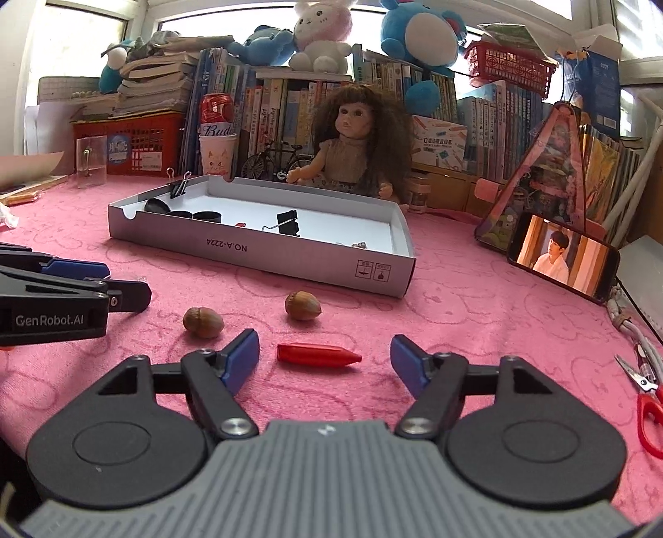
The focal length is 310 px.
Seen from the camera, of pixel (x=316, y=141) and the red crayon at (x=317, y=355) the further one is pixel (x=316, y=141).
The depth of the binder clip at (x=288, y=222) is 29.8 centimetres.
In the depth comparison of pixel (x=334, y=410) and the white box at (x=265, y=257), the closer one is pixel (x=334, y=410).
